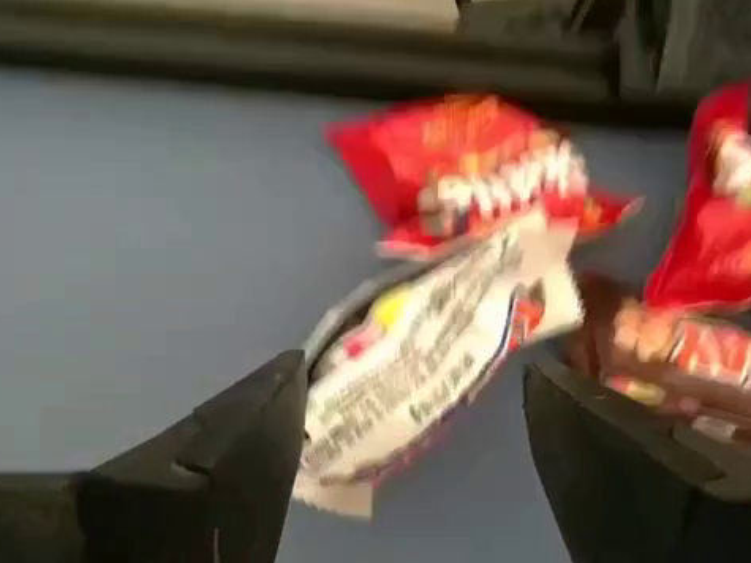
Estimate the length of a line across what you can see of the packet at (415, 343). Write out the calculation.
True span ≈ 4.3 cm
Edge pixels: (362, 285), (470, 402)
Span in pixels = √((470 − 362)² + (402 − 285)²) = 159 px
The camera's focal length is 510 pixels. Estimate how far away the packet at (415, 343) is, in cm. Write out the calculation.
Depth = focal length × true span / span in pixels = 510 × 4.3 / 159 = 13.8 cm
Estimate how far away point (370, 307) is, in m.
0.138
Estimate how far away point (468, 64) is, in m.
0.158
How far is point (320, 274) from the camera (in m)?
0.159
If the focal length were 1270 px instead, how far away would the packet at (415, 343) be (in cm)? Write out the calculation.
Depth = focal length × true span / span in pixels = 1270 × 4.3 / 159 = 34.3 cm
